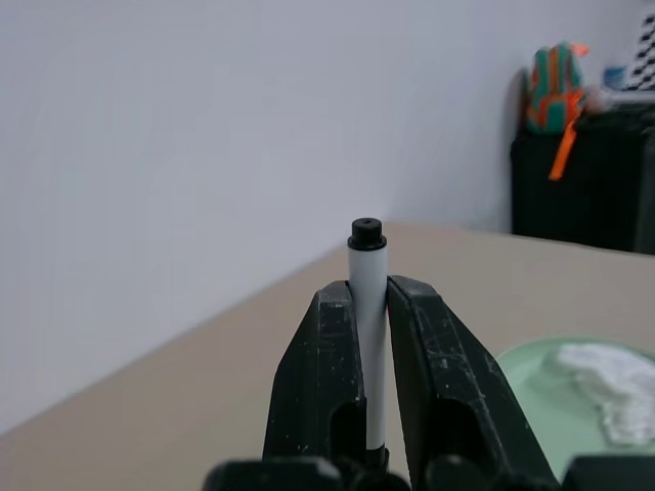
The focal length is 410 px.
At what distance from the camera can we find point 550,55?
1129 mm

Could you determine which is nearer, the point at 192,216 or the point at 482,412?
the point at 482,412

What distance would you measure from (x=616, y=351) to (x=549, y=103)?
1023 mm

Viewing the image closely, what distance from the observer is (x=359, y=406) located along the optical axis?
61 millimetres

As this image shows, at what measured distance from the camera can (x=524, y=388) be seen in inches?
15.16

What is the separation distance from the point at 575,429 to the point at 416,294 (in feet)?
1.132

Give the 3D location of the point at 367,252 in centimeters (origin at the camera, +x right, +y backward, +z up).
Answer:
(0.9, -9.6, -0.1)

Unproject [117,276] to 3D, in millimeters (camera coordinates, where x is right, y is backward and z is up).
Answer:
(-280, -534, -38)

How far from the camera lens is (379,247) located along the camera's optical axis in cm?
9.7

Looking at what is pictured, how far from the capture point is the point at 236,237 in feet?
2.162

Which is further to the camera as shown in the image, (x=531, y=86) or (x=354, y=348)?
(x=531, y=86)

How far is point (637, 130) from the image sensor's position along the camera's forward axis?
38.36 inches

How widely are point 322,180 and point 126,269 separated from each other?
384 millimetres

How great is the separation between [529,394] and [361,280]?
358mm

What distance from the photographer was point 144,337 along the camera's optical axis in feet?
1.886

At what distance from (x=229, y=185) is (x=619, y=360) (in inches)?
21.01

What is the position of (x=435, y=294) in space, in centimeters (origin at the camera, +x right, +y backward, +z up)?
(2.2, -8.5, -1.0)

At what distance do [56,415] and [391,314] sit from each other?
0.526 m

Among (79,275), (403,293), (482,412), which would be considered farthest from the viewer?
(79,275)

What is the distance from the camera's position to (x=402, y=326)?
8.2 cm

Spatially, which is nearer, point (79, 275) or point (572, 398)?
point (572, 398)

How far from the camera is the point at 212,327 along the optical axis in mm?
582

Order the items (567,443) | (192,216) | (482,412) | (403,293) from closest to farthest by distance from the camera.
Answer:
(482,412)
(403,293)
(567,443)
(192,216)
